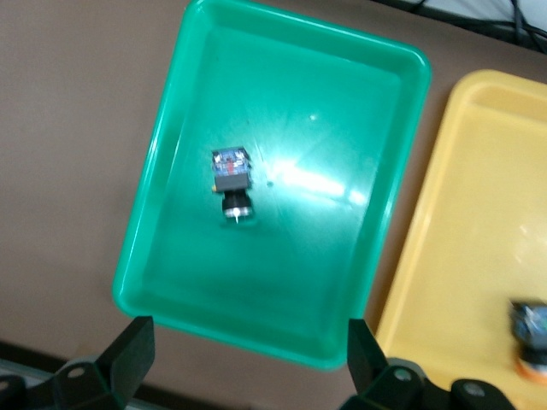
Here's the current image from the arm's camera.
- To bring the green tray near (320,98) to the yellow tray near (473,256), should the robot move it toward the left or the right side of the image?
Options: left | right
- right
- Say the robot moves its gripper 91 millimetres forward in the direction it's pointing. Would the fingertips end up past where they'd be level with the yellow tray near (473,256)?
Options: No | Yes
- No
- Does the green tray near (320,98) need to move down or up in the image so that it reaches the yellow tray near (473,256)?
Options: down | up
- down
